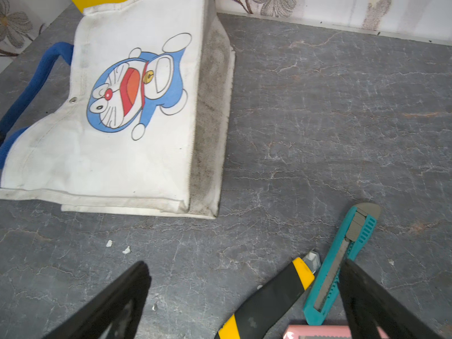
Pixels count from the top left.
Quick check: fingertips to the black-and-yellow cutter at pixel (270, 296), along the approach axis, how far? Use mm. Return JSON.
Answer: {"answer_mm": 75}
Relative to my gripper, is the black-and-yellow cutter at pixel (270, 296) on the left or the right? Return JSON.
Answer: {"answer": "right"}
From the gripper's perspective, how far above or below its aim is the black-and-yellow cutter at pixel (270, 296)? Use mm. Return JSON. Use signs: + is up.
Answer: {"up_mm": -143}
